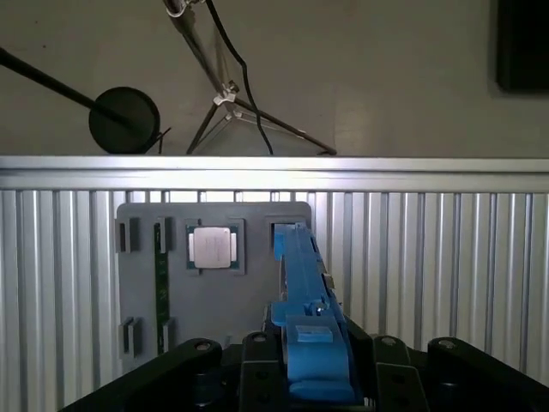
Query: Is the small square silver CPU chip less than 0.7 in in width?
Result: No
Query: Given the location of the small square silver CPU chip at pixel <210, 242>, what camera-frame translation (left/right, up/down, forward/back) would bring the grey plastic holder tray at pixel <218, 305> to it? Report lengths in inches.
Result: left 0.3, up 2.7, back 0.4
